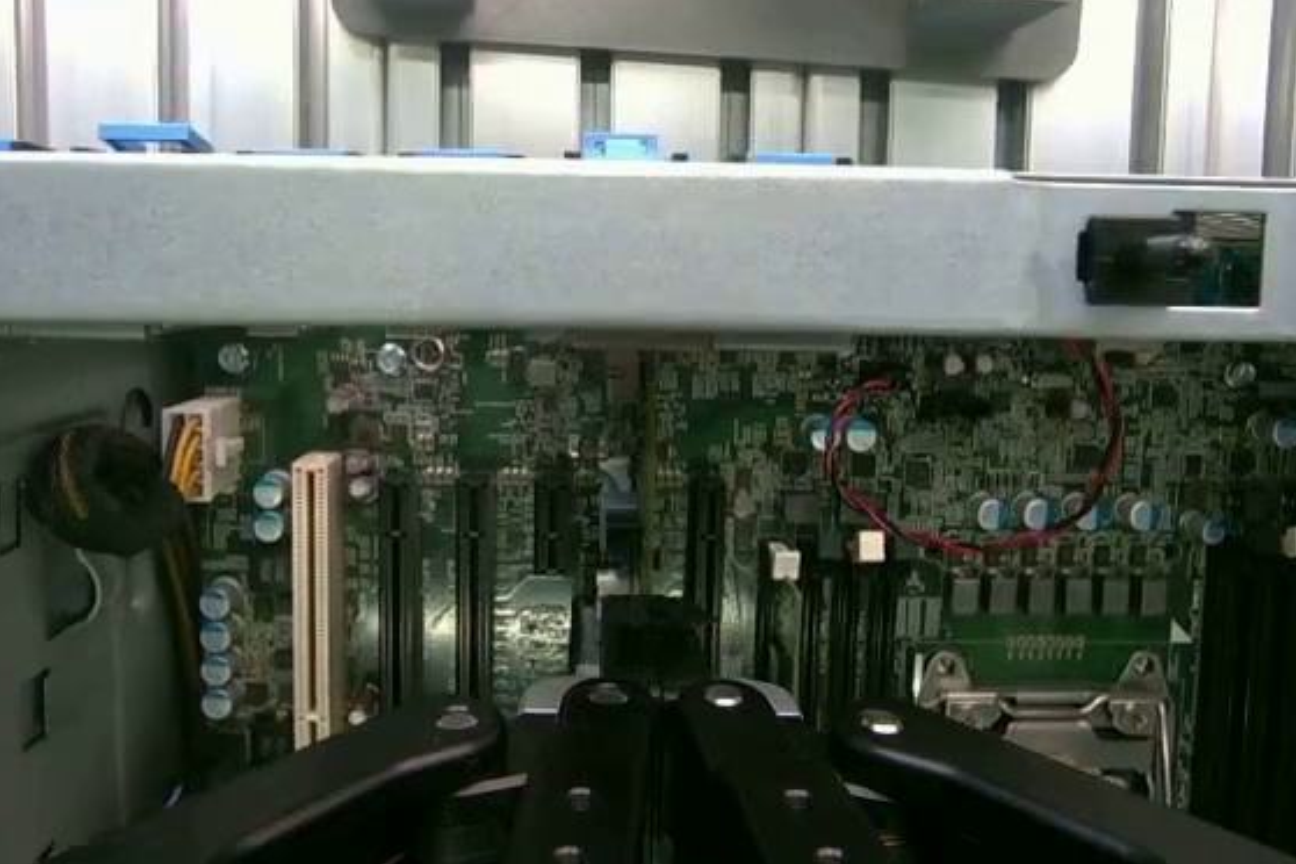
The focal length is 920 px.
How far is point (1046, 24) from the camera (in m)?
0.257
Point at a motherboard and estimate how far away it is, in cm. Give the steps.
Pixel: (523, 477)
Opposite edges: (205, 550), (1206, 573)
Apparent size = sqrt((1206 - 205)^2 + (573 - 550)^2) = 1001 px
Real size: about 27.4 cm
Distance = focal length * real size / apparent size = 920 * 27.4 / 1001 = 25.2 cm
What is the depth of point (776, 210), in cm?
9.2
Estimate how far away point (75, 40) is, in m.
0.255
